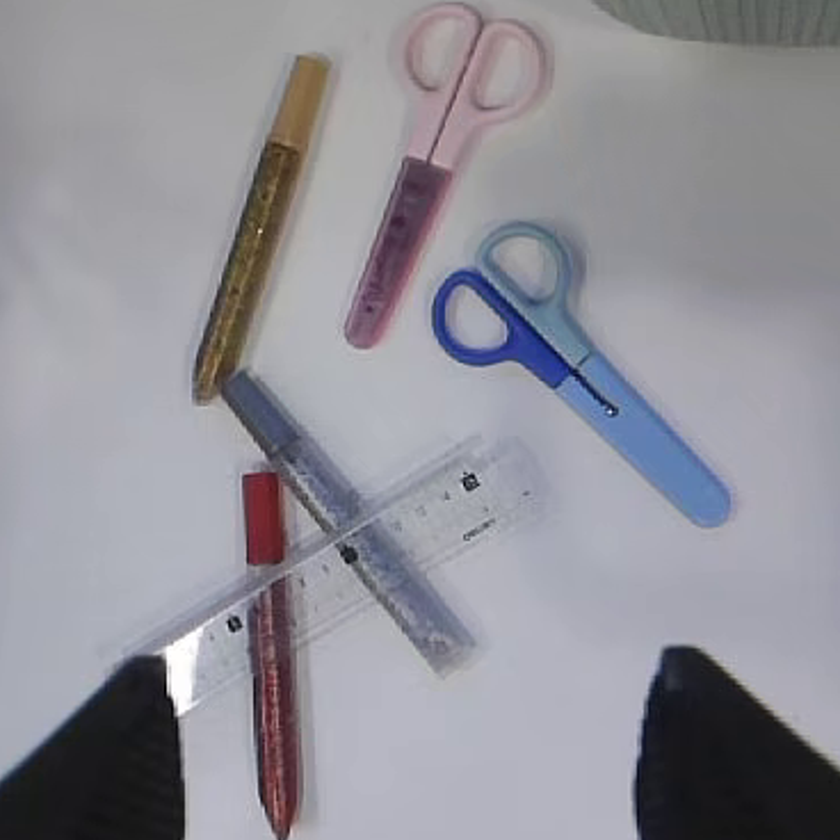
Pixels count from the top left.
### Say the blue scissors near (548, 343) is blown rightward. Does it drift toward the middle or the edge of the image?
The edge.

### Suppose you trimmed away the right half of the picture. Would most of the blue scissors near (548, 343) remain?
No.

